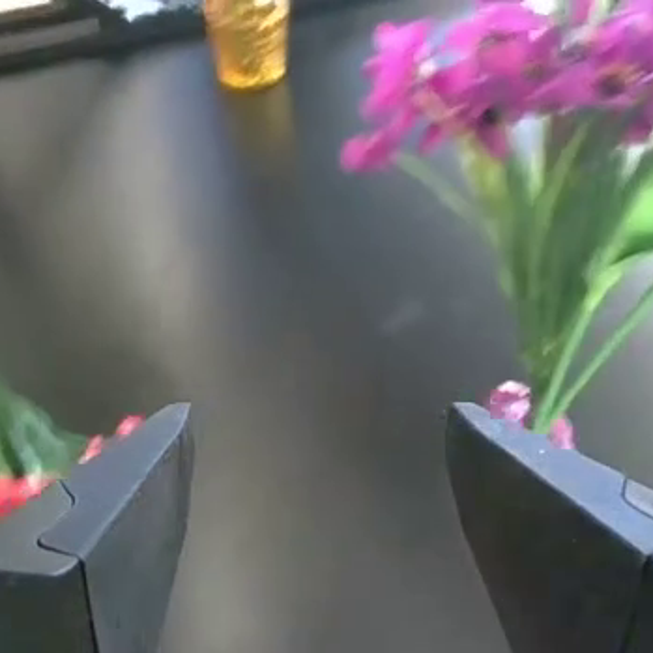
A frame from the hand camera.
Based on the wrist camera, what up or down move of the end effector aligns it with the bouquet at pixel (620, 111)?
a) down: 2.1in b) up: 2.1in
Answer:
b
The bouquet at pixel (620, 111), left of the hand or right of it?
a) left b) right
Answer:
b
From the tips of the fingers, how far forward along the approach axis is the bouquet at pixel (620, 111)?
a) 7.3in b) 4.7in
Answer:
b
